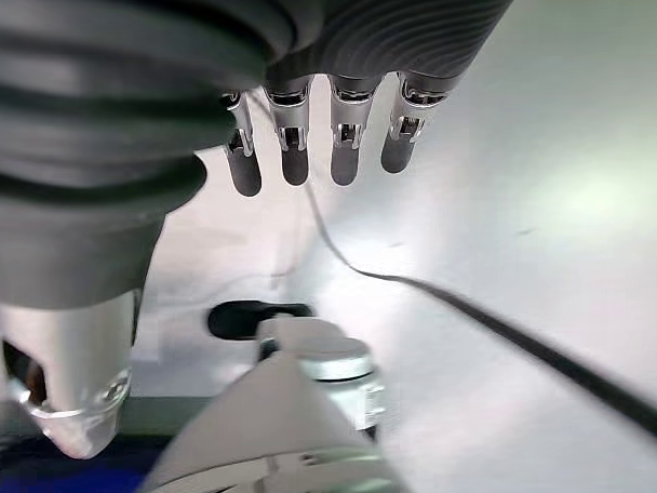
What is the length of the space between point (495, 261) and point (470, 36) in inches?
27.39

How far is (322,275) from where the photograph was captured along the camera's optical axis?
645 mm

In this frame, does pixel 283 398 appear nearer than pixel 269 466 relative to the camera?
No

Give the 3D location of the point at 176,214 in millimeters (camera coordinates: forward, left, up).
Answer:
(596, 267, 56)

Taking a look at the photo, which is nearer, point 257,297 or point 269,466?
point 269,466

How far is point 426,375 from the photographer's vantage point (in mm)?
682

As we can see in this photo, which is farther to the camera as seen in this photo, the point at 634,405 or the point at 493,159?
the point at 493,159

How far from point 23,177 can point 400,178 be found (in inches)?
25.97

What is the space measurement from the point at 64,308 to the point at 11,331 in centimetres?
1.2

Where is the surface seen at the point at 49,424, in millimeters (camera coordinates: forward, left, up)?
(83, 71, -45)

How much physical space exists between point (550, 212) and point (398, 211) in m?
0.316

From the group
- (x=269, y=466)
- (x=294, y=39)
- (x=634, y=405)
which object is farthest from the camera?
(x=269, y=466)

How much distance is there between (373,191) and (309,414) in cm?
53.5

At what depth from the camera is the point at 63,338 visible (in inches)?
2.73

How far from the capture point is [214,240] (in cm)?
61.0

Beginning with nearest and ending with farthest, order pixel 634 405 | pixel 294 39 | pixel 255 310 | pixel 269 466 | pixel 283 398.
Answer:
pixel 294 39, pixel 634 405, pixel 269 466, pixel 283 398, pixel 255 310

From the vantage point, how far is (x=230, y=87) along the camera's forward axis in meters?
0.059

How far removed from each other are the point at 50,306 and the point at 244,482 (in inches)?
4.27

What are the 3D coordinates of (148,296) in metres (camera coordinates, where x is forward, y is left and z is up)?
(0.587, 0.315, -0.088)

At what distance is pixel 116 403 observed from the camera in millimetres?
97

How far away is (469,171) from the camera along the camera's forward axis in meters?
0.690

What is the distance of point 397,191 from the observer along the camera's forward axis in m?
0.670

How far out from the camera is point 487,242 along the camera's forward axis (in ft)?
2.289
